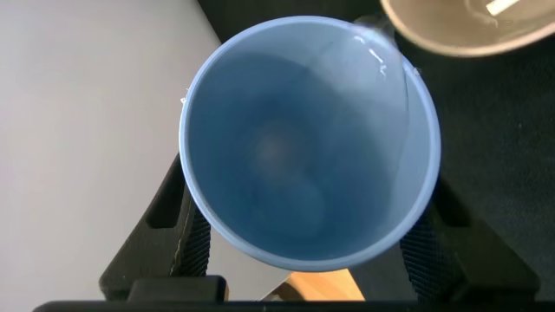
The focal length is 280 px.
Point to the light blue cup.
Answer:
(309, 142)

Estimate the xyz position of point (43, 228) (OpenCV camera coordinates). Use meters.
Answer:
(-0.236, 0.076, 0.286)

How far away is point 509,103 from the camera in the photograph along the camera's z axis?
0.596 ft

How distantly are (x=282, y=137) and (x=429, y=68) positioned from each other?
0.500 ft

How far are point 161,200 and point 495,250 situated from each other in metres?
0.09

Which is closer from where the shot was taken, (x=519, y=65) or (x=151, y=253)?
(x=151, y=253)

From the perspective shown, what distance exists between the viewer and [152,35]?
0.37m

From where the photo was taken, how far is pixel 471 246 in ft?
0.23

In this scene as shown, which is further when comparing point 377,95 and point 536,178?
point 536,178

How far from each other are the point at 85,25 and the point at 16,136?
5.82 inches

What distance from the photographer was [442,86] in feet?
0.68

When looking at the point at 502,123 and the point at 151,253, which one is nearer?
the point at 151,253

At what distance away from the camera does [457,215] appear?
0.08m

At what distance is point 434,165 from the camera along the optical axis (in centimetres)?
7.3

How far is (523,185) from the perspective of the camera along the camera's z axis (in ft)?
0.61

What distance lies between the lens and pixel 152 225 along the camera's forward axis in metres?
0.08

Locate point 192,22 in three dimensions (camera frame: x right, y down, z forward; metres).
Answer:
(-0.114, -0.190, 0.398)

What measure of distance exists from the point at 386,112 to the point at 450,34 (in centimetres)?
6.7
